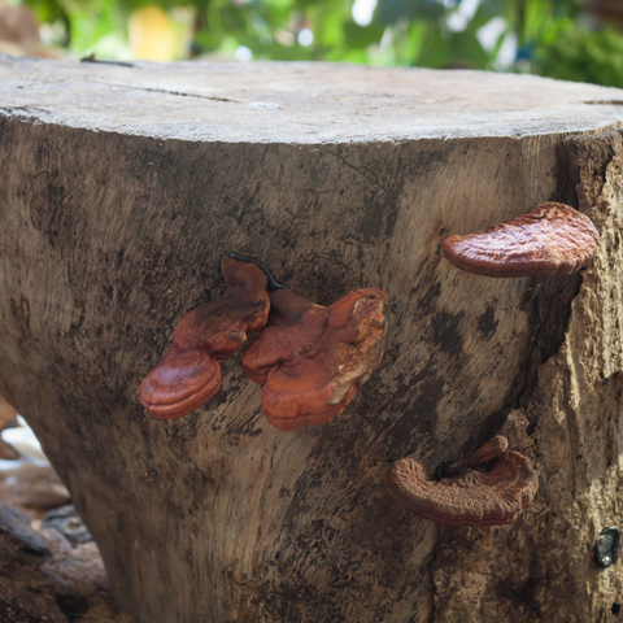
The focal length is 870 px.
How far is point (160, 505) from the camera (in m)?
0.842
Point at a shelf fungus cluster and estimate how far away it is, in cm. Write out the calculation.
Position in the image: (280, 354)
Edges: (143, 380), (384, 336)
Span in pixels = sqrt((384 - 143)^2 + (380 - 336)^2) = 245 px
True span ≈ 18.0 cm
Depth = focal length * true span / span in pixels = 870 * 18.0 / 245 = 63.9 cm
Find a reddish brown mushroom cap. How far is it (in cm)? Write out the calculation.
Position in the image: (207, 343)
Edges: (153, 415), (260, 269)
Span in pixels = sqrt((260 - 153)^2 + (415 - 269)^2) = 181 px
True span ≈ 13.5 cm
Depth = focal length * true span / span in pixels = 870 * 13.5 / 181 = 64.9 cm
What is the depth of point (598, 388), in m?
0.810
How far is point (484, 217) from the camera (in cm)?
71.2
